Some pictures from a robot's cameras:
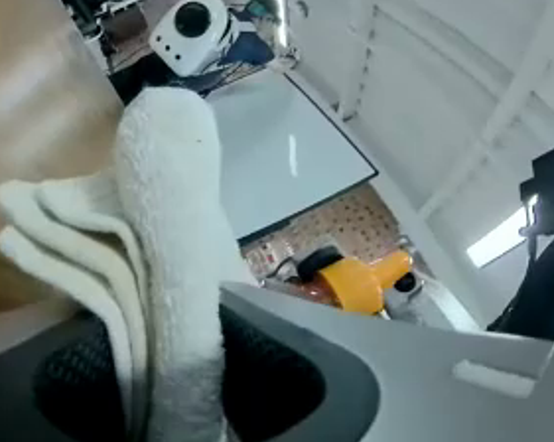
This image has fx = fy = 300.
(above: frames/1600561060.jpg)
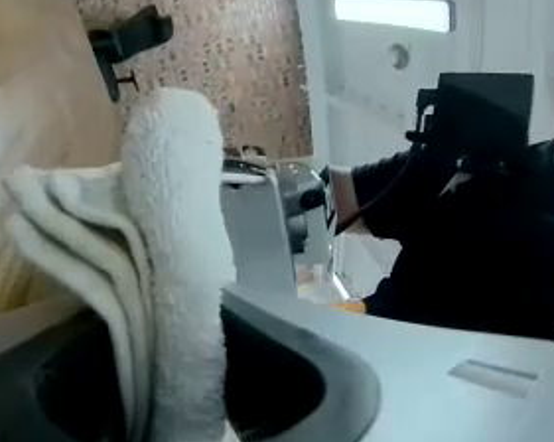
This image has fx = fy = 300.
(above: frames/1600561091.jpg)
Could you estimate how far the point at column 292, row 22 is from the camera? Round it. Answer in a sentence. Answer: The point at column 292, row 22 has a depth from the camera of 2.9m.
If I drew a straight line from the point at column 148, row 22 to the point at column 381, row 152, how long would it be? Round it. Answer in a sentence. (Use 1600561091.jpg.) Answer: The vector from the point at column 148, row 22 to the point at column 381, row 152 has a length of 2.8m.
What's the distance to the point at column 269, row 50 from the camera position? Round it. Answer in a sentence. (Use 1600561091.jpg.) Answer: The estimated depth of the point at column 269, row 50 from the camera is 3.0m.
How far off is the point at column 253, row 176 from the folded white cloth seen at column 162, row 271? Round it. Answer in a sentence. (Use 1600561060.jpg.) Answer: Measured in 3D, the distance from the folded white cloth seen at column 162, row 271 to the point at column 253, row 176 is 1.7m.
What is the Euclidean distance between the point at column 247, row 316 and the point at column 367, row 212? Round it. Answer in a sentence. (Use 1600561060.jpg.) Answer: The segment joining the point at column 247, row 316 and the point at column 367, row 212 has a length of 3.5m.
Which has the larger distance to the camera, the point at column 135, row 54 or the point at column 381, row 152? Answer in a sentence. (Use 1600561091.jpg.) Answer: Between the point at column 135, row 54 and the point at column 381, row 152, the object deeper in the scene is the point at column 381, row 152.
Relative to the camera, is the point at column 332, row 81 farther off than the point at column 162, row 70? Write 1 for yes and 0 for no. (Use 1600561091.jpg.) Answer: 1
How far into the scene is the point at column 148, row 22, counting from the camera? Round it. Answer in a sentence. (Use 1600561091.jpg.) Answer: The distance from the camera to the point at column 148, row 22 comes out to 2.0m.
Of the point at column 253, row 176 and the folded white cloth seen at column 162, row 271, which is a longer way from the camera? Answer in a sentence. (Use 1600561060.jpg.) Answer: Between the point at column 253, row 176 and the folded white cloth seen at column 162, row 271, the more distant from the lens is the point at column 253, row 176.
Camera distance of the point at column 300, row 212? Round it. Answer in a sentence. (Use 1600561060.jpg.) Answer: The point at column 300, row 212 has a depth from the camera of 1.7m.
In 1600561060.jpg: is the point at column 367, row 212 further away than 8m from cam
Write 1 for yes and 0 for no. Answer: 0
